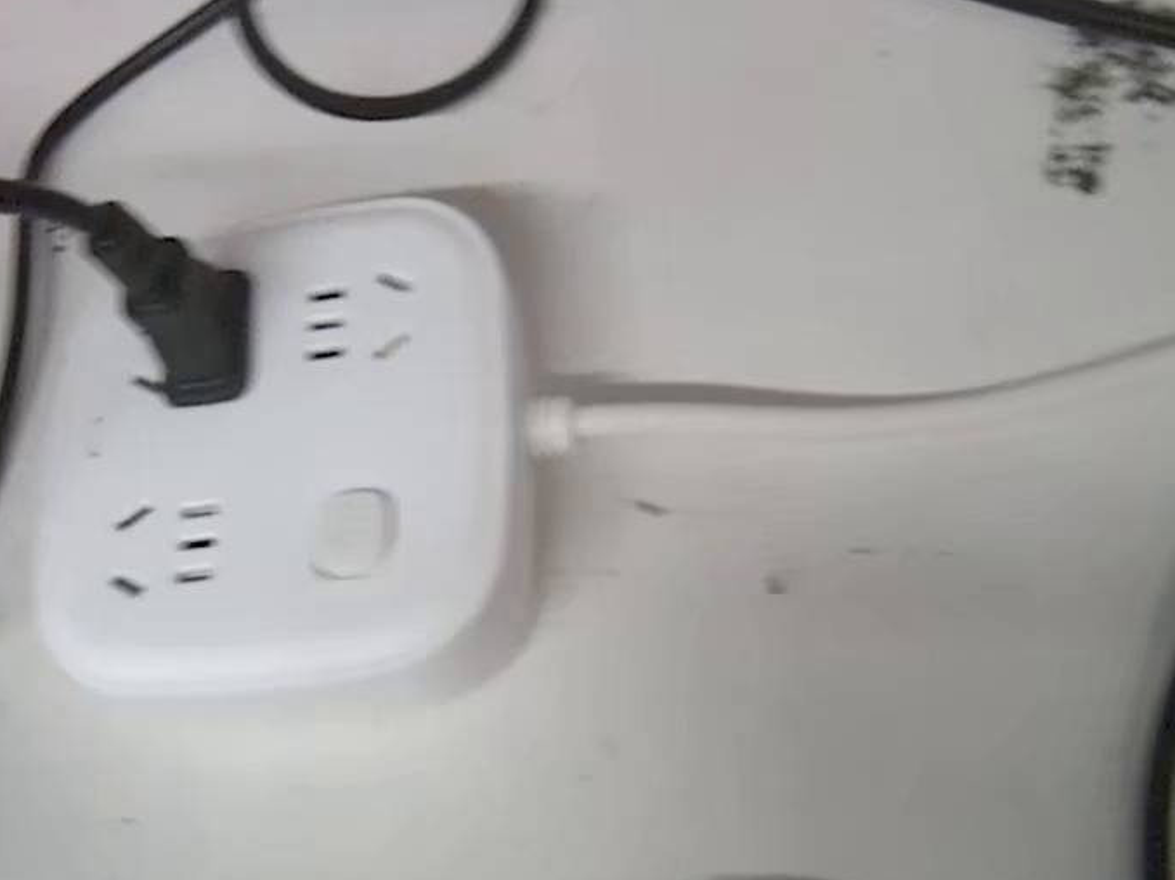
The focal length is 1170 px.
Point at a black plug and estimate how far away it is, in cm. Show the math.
Location: (188, 302)
Edge pixels: (155, 235), (232, 399)
Size in pixels = √((232 - 155)² + (399 - 235)²) = 181 px
Physical size ≈ 3.3 cm
Depth = focal length × physical size / size in pixels = 1170 × 3.3 / 181 = 21.3 cm
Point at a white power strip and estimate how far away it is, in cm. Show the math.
Location: (279, 541)
Edge pixels: (269, 224), (288, 696)
Size in pixels = √((288 - 269)² + (696 - 224)²) = 472 px
Physical size ≈ 9.5 cm
Depth = focal length × physical size / size in pixels = 1170 × 9.5 / 472 = 23.5 cm
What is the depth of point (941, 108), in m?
0.250
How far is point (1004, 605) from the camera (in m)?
0.213
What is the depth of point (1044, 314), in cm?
22.9
